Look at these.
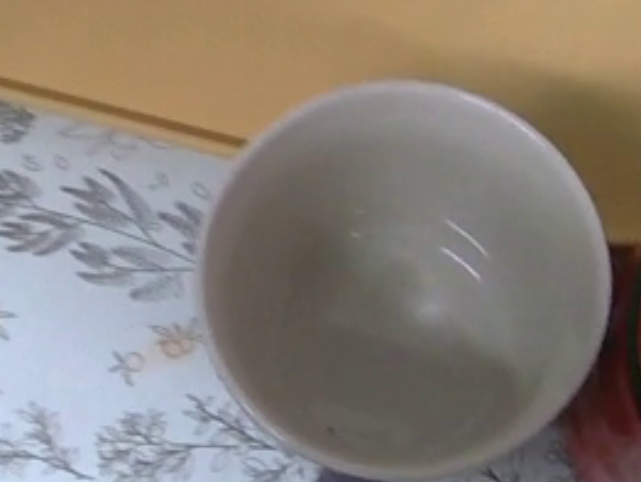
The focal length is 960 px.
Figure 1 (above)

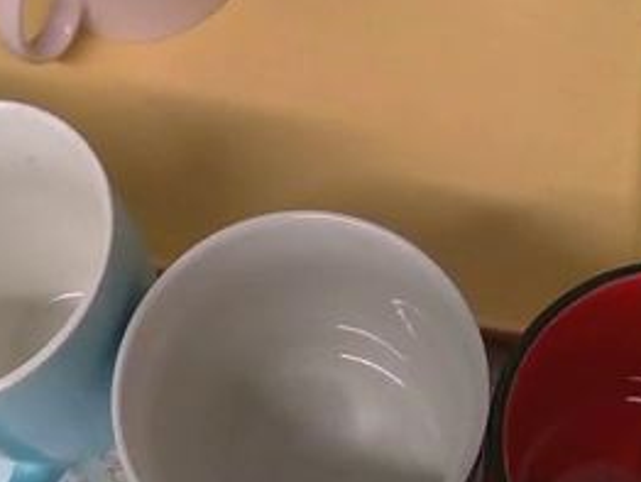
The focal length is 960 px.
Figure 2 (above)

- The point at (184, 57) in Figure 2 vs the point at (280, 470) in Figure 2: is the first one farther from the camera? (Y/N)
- Y
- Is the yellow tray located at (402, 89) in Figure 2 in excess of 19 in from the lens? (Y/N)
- N
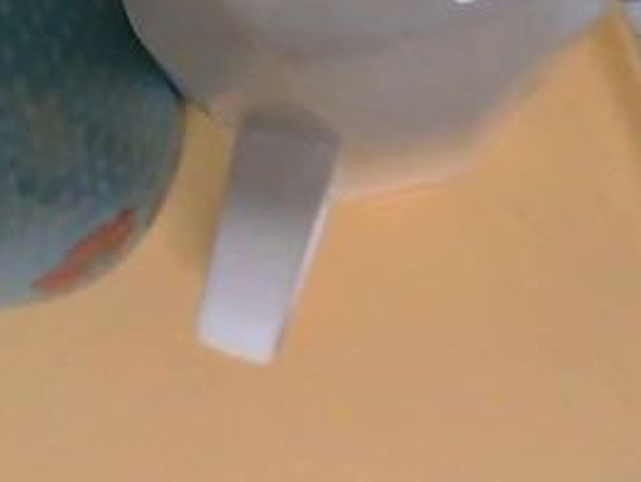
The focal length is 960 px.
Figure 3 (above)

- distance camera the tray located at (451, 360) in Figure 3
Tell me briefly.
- It's 8.5 in away.
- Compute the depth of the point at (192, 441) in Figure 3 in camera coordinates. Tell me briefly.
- Estimated at 8.5 in.
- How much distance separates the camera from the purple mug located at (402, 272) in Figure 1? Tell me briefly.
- It's 10.9 in away.
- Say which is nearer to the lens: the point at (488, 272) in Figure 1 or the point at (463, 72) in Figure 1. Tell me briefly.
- The nearer one is the point at (488, 272) in Figure 1.
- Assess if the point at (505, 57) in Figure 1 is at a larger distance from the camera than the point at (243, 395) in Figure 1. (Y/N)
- Y
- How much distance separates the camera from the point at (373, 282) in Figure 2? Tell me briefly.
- That's 9.6 in.
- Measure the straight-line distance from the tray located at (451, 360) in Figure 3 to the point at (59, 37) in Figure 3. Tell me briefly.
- roughly 4.5 in
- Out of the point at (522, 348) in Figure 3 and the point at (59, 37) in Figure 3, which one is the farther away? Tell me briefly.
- That's the point at (522, 348) in Figure 3.
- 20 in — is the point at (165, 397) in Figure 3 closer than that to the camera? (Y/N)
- Y
